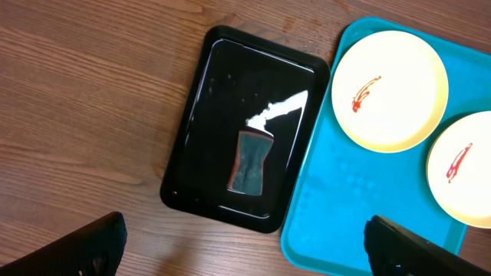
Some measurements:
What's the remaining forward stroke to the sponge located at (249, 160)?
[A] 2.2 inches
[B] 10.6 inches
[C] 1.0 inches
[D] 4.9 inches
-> B
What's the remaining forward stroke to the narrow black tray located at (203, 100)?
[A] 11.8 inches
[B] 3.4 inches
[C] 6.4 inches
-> A
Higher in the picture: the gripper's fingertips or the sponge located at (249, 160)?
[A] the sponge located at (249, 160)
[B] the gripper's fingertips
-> A
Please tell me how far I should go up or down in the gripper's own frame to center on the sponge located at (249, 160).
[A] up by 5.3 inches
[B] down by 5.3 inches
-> B
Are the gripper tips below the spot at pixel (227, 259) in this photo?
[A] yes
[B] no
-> B
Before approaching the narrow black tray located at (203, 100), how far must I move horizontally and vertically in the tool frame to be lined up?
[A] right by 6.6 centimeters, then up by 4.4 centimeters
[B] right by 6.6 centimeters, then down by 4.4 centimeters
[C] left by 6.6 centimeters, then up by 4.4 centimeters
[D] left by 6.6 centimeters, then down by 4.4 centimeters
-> D
